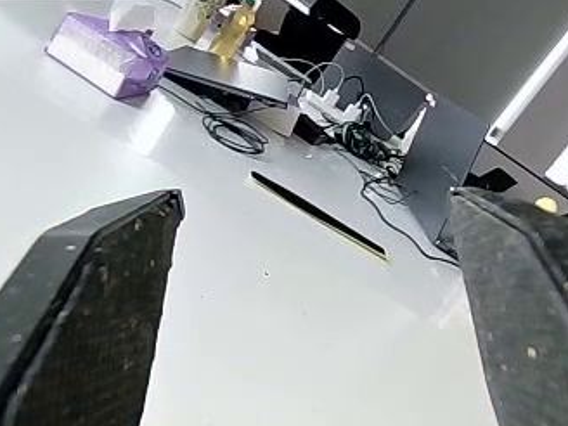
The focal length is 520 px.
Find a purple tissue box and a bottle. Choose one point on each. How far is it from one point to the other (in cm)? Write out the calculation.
Purple tissue box: at (123, 64), depth ≈ 59.2 cm
Bottle: at (232, 38), depth ≈ 117.7 cm
Gap across the image ≈ 18.1 cm
Depth gap = 117.7 - 59.2 = 58.5 cm
Total distance = sqrt(gap across the image^2 + depth gap^2) = sqrt(18.1^2 + 58.5^2) = 61.2 cm
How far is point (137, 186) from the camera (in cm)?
45.4
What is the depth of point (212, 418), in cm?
28.2
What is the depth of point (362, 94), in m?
1.513
